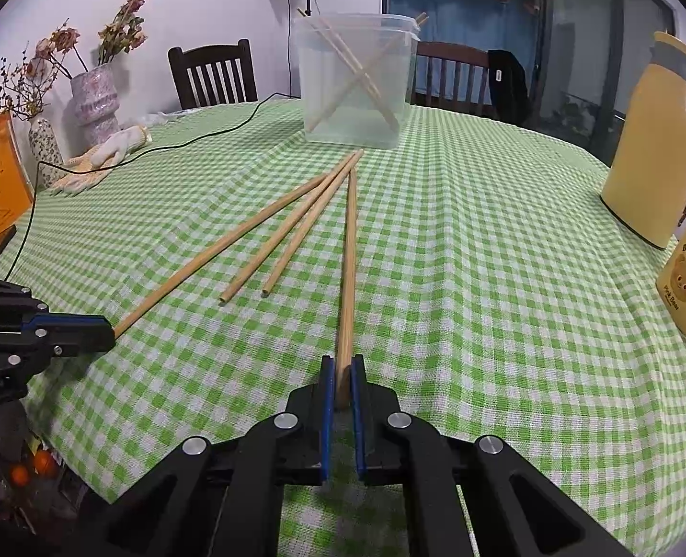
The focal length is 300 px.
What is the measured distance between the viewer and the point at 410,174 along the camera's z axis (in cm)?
29.1

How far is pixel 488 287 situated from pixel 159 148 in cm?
53.4

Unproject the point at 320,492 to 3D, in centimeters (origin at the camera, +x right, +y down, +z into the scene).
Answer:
(-0.8, 8.1, 9.0)

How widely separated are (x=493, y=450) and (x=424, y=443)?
2.0cm

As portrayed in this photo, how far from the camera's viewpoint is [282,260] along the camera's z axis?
0.608ft

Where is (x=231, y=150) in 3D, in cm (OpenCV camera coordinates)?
(-15.5, -17.9, 36.2)

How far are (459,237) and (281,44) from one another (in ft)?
6.123

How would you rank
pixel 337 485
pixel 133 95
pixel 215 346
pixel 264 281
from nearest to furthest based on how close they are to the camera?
1. pixel 337 485
2. pixel 215 346
3. pixel 264 281
4. pixel 133 95

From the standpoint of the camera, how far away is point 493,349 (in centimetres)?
13.7

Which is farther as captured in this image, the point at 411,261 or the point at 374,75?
the point at 374,75

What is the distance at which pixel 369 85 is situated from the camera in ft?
0.977

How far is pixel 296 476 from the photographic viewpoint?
0.209ft

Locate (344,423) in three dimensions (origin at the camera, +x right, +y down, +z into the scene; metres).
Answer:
(0.001, 0.061, 0.114)

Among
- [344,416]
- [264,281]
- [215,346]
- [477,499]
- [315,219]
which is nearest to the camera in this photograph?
[477,499]

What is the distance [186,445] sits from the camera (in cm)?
6.2

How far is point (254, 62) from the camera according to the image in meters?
1.221

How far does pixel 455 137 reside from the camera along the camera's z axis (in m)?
0.414

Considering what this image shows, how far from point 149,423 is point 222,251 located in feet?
0.416

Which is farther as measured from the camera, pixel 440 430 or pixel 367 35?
pixel 367 35

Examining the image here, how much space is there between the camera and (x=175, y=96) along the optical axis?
0.837 meters

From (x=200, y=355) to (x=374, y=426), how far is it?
3.92 inches

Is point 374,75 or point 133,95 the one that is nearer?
point 374,75

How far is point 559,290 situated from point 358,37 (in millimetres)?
325
